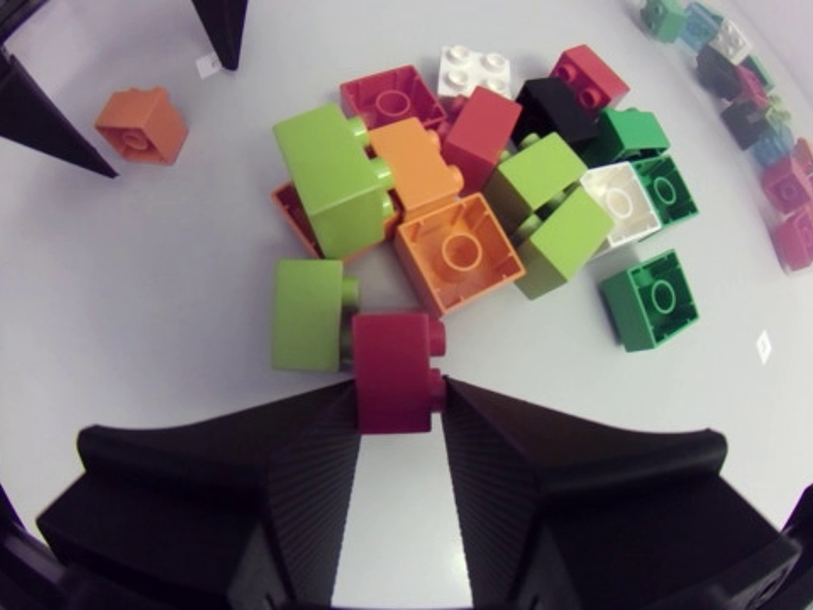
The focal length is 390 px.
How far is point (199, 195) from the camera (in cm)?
14.0
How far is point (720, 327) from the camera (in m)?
0.150
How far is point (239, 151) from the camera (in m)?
0.147
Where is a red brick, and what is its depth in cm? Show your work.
Location: (397, 360)
Opposite edges: (398, 312), (398, 432)
Size in pixels = 432 - 312 = 120 px
Real size ~ 3.1 cm
Distance from the camera = focal length * real size / size in pixels = 390 * 3.1 / 120 = 10.1 cm
